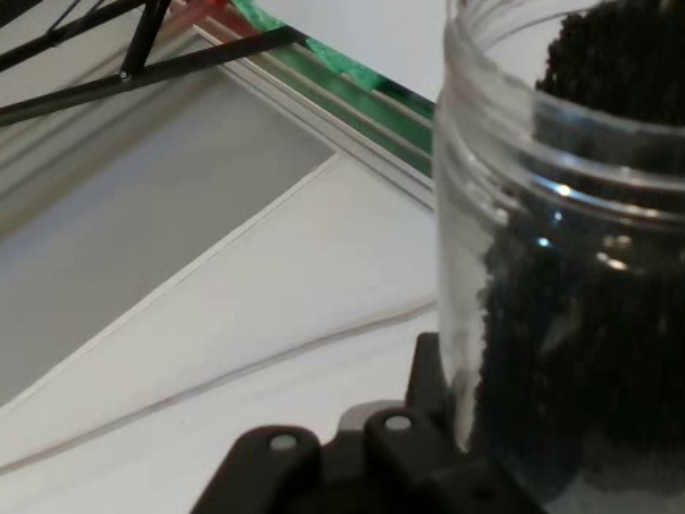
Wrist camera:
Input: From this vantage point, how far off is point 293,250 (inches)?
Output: About 35.4 inches.
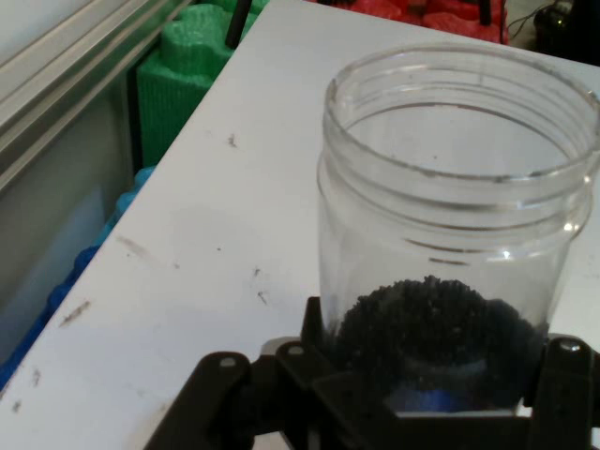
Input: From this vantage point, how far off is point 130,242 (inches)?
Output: About 13.3 inches.
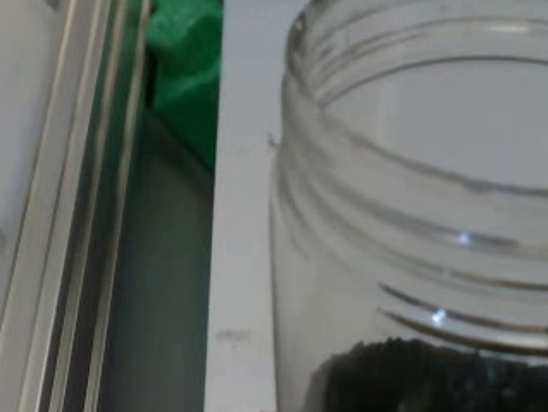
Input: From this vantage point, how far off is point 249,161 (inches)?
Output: About 23.7 inches.
